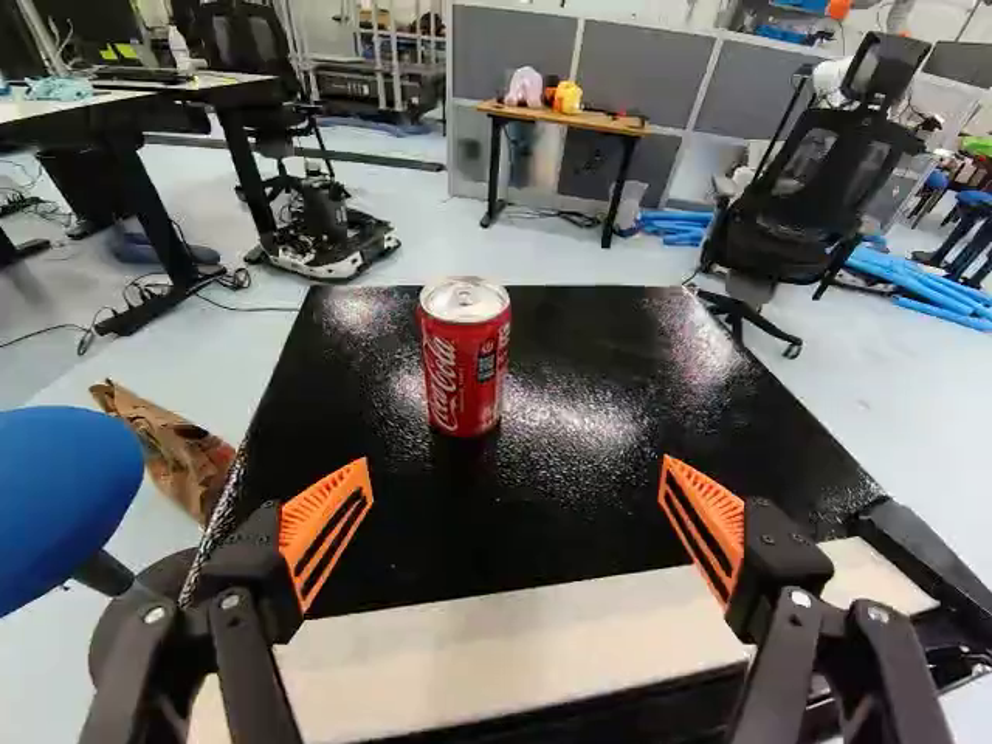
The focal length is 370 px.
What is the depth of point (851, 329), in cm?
210.6
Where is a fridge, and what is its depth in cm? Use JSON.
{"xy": [575, 529], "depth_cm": 23.5}
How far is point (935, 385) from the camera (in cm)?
178.3
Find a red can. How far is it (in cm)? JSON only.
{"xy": [465, 372], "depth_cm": 23.3}
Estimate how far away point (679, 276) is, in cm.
237.7
